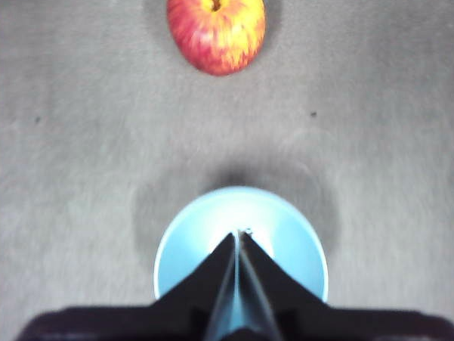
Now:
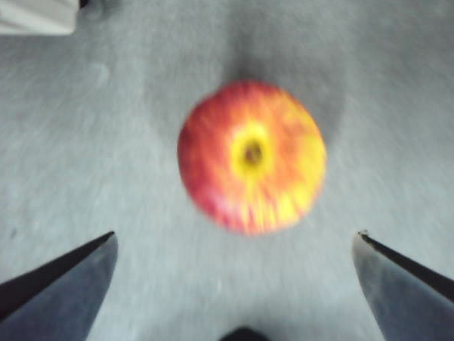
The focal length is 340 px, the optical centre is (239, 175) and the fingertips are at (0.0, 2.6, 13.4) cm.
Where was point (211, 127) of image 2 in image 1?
out of view
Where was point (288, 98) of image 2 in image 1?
out of view
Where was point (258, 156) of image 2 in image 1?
[218, 0]
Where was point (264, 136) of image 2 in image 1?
out of view
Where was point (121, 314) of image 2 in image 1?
[121, 176]
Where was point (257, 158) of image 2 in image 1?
[218, 3]
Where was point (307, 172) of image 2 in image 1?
[250, 3]
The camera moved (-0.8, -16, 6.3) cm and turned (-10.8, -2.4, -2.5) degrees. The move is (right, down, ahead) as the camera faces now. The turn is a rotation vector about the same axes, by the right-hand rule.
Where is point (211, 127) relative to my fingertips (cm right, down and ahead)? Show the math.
In image 1: out of view, so can't triangulate
Depth ≈ 15.6 cm
Right of the camera = (x − centre x) × depth / focal length = (211 − 239) × 15.6 / 340 = -1.3 cm
Down from the camera = (y − centre y) × depth / focal length = (127 − 175) × 15.6 / 340 = -2.2 cm
Offset = (right, down, depth) − fingertips = (-1.3, -2.2, 15.6) − (0.0, 2.6, 13.4) = (-1.3, -4.8, 2.2) cm
Between the fingers? no
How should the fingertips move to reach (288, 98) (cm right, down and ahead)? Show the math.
In image 1: out of view, so can't triangulate
Depth ≈ 16.1 cm
Right of the camera = (x − centre x) × depth / focal length = (288 − 239) × 16.1 / 340 = 2.3 cm
Down from the camera = (y − centre y) × depth / focal length = (98 − 175) × 16.1 / 340 = -3.6 cm
Offset = (right, down, depth) − fingertips = (2.3, -3.6, 16.1) − (0.0, 2.6, 13.4) = (2.3, -6.2, 2.7) cm
Between the fingers? no
